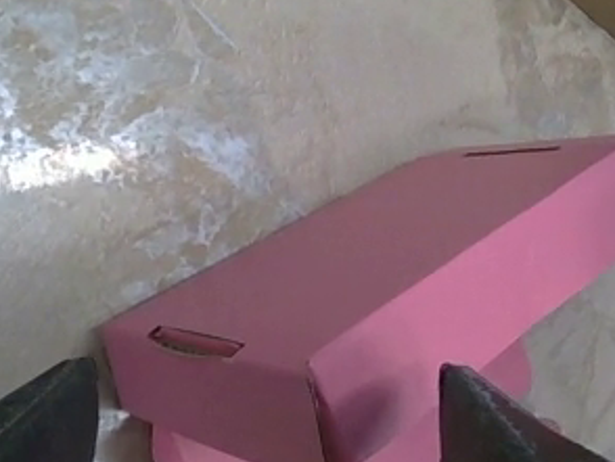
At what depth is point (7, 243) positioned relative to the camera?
0.655 feet

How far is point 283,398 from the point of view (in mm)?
154

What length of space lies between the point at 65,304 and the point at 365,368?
0.292 ft

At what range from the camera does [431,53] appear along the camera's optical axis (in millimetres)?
302

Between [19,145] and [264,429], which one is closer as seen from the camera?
[264,429]

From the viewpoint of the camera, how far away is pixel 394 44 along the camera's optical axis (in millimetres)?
290

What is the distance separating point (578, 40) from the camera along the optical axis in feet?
1.185

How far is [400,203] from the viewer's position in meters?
0.233

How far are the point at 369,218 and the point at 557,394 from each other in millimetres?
146

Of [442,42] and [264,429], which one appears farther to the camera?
[442,42]

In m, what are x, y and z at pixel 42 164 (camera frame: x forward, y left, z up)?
(0.207, 0.067, 0.017)

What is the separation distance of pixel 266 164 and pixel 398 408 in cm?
11.1

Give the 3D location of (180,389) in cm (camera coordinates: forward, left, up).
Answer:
(18.3, 2.9, -3.6)

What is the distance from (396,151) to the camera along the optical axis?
28.5 centimetres

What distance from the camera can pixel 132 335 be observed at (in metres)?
0.197

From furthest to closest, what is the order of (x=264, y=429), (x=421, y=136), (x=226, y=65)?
(x=421, y=136)
(x=226, y=65)
(x=264, y=429)

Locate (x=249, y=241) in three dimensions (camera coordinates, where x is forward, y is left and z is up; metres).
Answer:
(0.243, 0.017, -0.003)

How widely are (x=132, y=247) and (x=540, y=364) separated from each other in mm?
179

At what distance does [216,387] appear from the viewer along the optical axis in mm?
171

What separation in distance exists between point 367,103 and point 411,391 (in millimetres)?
140

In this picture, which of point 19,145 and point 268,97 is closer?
point 19,145

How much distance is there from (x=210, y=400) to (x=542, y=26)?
243 millimetres

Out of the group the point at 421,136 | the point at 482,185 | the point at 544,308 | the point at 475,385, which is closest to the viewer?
the point at 475,385
